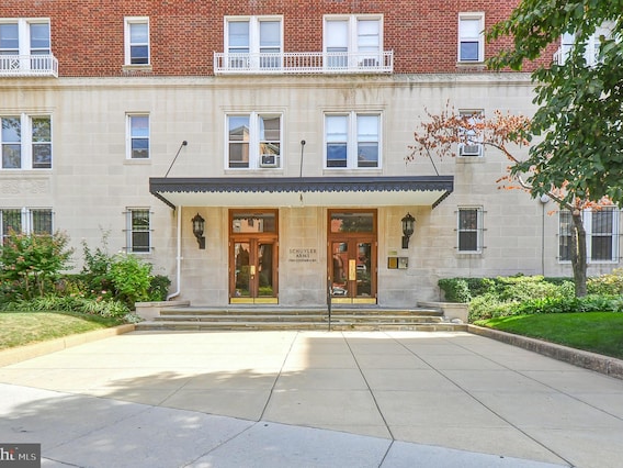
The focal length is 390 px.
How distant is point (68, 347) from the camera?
8622mm

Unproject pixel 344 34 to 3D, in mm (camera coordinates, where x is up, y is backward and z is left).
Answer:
(7547, -14934, -1271)

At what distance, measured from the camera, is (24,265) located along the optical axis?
11.1m

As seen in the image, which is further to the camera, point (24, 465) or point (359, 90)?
point (359, 90)

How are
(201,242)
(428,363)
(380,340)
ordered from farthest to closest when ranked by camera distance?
(201,242) → (380,340) → (428,363)

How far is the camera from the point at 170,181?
12.4 m

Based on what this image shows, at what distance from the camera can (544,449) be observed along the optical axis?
3.76 m

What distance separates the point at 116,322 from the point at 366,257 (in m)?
8.51

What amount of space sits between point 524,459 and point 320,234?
37.2ft

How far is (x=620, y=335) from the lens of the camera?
7.49m

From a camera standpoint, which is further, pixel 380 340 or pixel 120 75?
pixel 120 75

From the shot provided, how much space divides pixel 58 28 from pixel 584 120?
1739 centimetres

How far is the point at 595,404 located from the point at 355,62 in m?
13.1

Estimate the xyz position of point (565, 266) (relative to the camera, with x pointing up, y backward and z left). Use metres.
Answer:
(-1.19, -14.33, -9.30)

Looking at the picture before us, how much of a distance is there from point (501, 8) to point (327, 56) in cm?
677

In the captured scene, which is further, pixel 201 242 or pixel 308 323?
pixel 201 242

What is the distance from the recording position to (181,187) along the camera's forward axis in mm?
12383

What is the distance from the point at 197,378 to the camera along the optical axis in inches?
243

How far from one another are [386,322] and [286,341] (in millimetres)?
3708

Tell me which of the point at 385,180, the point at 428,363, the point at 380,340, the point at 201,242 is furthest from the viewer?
the point at 201,242

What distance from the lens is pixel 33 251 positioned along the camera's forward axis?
11254mm

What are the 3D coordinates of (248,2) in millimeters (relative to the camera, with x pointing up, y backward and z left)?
(8703, -14890, 2376)

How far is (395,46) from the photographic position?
14.7 m
